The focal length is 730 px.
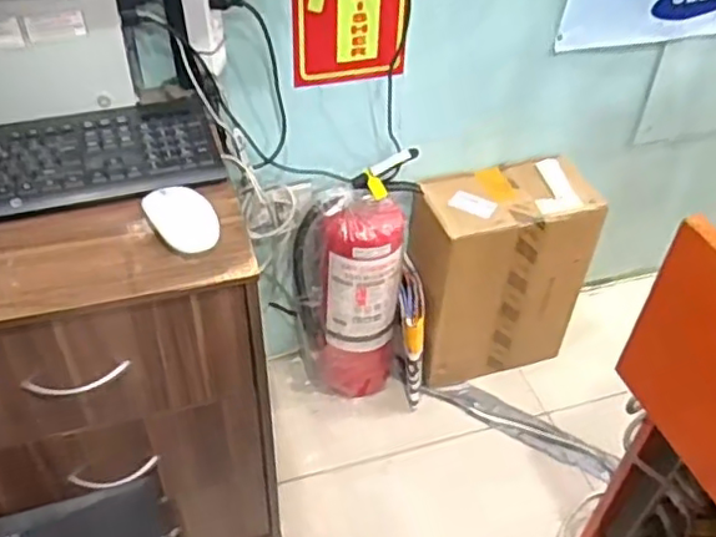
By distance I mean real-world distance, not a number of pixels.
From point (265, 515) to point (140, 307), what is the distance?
0.462 meters

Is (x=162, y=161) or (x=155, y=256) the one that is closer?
(x=155, y=256)

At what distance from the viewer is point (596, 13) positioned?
1164 millimetres

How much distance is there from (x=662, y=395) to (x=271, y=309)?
834 millimetres

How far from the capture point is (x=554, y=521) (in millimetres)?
1203

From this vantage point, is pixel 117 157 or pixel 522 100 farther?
pixel 522 100

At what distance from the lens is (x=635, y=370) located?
2.342 ft

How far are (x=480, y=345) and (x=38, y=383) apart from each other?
83.6 centimetres

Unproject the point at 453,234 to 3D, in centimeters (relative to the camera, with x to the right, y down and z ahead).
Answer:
(15.5, -5.4, 118.2)

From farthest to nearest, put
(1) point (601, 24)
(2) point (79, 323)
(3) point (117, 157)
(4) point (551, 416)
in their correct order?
(4) point (551, 416) > (1) point (601, 24) > (3) point (117, 157) > (2) point (79, 323)

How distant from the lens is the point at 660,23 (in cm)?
120.9

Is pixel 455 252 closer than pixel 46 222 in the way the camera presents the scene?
No

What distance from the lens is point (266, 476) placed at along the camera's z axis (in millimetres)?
1006

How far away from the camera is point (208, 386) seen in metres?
0.845

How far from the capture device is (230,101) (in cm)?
103.5

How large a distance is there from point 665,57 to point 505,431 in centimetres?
72.3

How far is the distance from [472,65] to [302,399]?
2.208 ft

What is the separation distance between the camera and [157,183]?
81.3cm

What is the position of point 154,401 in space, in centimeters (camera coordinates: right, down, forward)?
(-23.6, 15.4, 83.4)

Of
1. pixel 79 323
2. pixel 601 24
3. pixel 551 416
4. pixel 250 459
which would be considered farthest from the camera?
pixel 551 416

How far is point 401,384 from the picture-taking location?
1.380m

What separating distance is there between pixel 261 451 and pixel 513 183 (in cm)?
64.2

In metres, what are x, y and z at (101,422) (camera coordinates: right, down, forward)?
(-0.299, 0.180, 0.841)
